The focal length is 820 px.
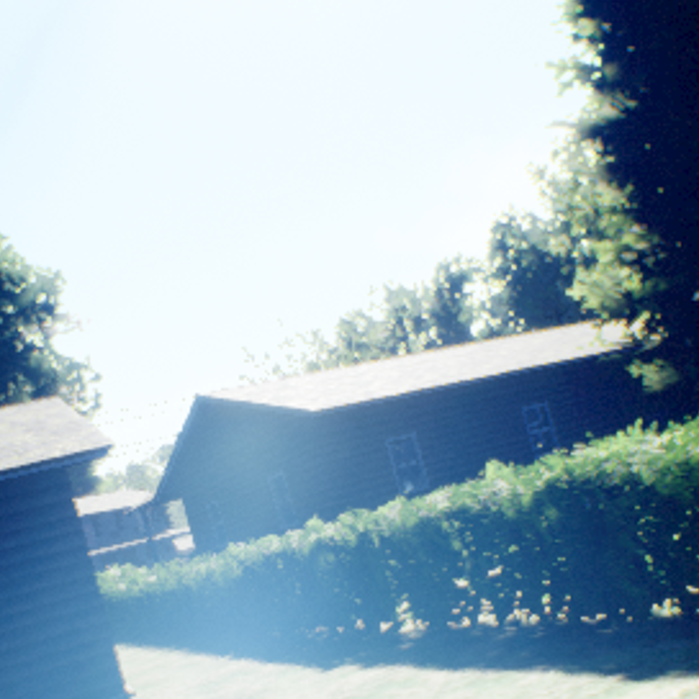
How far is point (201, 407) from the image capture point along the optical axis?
26.2m

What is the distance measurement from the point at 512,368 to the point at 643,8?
982 cm

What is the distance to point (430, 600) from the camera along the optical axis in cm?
987

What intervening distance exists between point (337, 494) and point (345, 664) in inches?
439

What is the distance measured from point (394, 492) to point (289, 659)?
1072cm

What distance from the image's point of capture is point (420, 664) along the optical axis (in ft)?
29.1

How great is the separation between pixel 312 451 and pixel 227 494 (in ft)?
19.2

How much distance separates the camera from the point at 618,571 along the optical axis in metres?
7.78

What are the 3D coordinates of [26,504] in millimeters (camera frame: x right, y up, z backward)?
(-4675, -2252, -11235)

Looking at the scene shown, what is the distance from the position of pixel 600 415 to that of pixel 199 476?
42.9ft

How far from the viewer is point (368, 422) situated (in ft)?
73.3

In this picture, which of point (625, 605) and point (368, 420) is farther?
point (368, 420)

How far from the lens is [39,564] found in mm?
11046

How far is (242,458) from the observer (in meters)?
24.9

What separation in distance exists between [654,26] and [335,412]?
13.7m

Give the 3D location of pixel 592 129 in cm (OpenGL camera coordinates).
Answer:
(691, 599, -2752)

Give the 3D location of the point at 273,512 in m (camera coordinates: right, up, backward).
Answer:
(-2.26, -4.90, -23.70)

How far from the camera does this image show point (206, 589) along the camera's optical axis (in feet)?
54.4

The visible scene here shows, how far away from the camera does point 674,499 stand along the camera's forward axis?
24.1 ft
